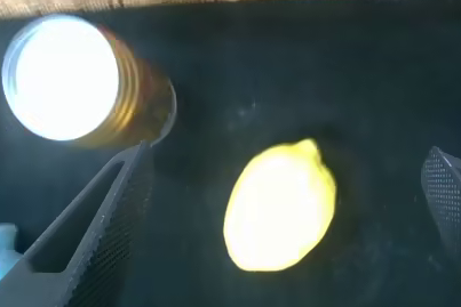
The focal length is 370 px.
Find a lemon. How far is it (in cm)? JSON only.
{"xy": [280, 207], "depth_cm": 21.0}
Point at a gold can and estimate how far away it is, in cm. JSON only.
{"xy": [90, 97], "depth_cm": 18.3}
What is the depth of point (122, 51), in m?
0.192
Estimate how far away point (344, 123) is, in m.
0.258
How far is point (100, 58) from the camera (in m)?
0.181
